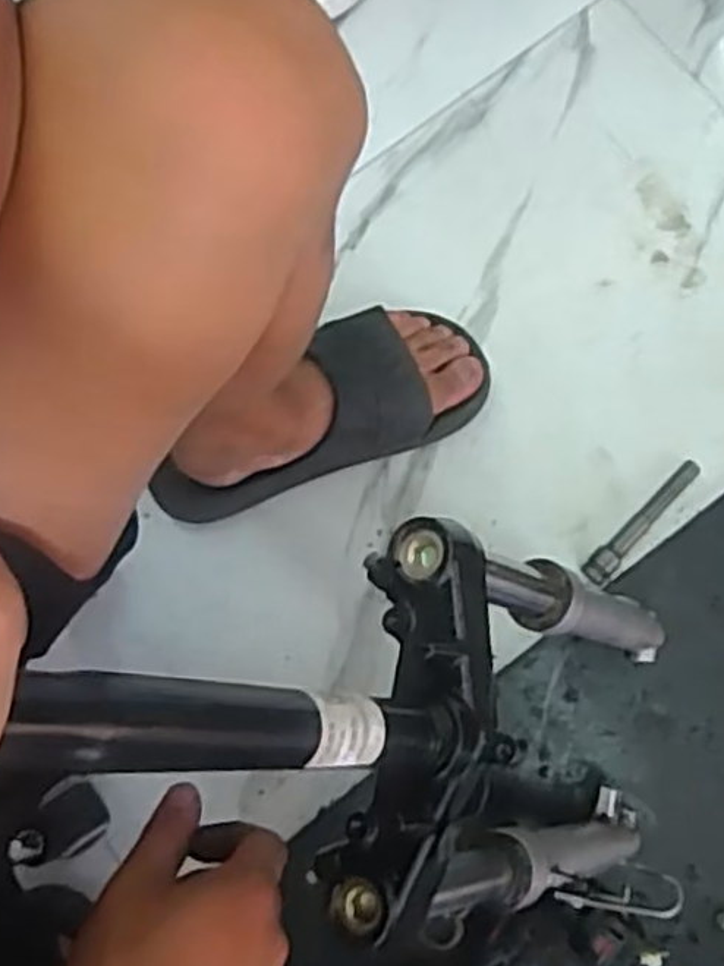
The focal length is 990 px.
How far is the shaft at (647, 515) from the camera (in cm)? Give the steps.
Edges: (589, 579), (700, 468)
Real size ~ 13.0 cm
Apparent size = sqrt((700 - 589)**2 + (579 - 468)**2) = 157 px
Distance from the camera = focal length * real size / apparent size = 990 * 13.0 / 157 = 82.0 cm
